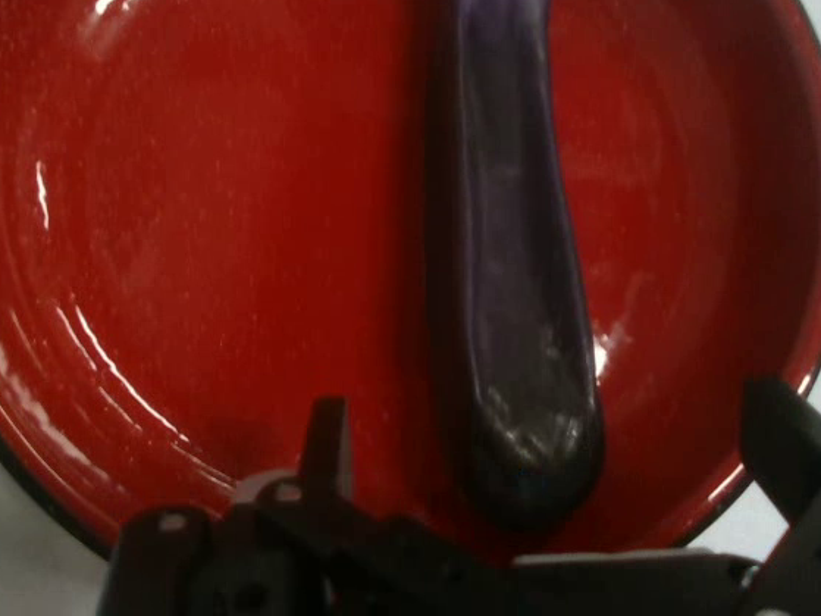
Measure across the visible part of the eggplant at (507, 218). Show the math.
Actual size: about 4.0 cm
Endpoints: (426, 227), (568, 212)
Size in pixels = sqrt((568 - 426)^2 + (227 - 212)^2) = 143 px
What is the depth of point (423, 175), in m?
0.262
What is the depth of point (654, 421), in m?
0.245
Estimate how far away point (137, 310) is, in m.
0.246
